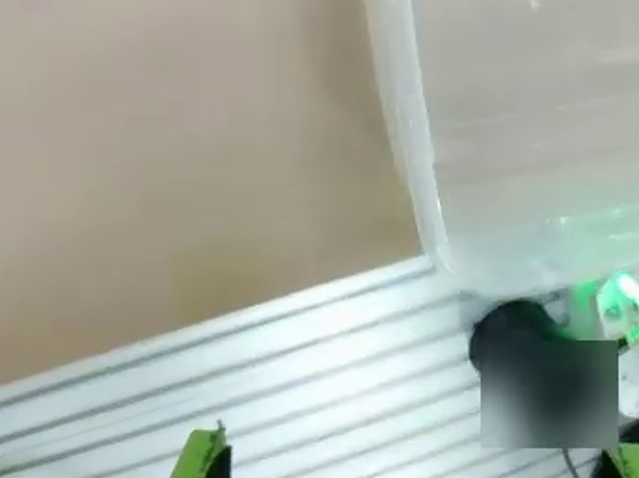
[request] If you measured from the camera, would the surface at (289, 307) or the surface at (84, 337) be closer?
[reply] the surface at (84, 337)
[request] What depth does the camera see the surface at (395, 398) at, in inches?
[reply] 22.0 in
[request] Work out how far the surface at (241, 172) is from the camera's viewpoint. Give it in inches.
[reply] 12.8 in
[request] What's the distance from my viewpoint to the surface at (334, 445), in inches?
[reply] 22.0 in
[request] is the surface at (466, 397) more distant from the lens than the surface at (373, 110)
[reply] yes
